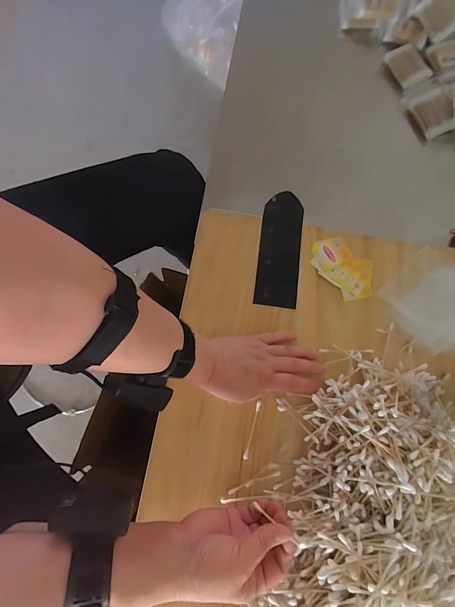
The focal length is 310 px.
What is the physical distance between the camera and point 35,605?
256 mm

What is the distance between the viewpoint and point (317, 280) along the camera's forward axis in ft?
1.460

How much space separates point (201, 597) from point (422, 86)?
0.804 meters

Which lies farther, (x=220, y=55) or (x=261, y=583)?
(x=220, y=55)

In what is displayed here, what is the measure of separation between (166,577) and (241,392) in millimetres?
185

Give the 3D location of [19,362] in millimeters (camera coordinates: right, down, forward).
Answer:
(-140, 39, 206)

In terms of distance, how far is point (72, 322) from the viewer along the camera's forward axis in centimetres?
19.7

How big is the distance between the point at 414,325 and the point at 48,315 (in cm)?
43.3

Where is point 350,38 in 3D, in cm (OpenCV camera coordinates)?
(24.7, -53.2, 61.7)

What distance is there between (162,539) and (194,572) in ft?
0.142

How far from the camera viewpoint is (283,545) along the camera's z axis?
31.0 centimetres

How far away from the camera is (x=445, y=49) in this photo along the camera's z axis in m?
0.560

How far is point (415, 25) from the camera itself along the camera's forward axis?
0.573 meters

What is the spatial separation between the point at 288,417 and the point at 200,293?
206mm

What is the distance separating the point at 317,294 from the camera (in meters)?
0.441

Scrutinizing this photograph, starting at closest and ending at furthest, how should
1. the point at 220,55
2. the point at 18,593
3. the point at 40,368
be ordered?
the point at 18,593 < the point at 40,368 < the point at 220,55

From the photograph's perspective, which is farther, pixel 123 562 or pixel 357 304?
pixel 357 304

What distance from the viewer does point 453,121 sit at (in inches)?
20.37

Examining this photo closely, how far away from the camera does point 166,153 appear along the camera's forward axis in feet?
1.667

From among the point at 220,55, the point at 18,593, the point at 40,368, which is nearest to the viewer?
the point at 18,593

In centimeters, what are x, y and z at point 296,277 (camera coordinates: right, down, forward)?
(10.1, -3.8, 44.7)

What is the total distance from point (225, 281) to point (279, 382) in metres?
0.159

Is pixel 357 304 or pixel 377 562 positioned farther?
pixel 357 304
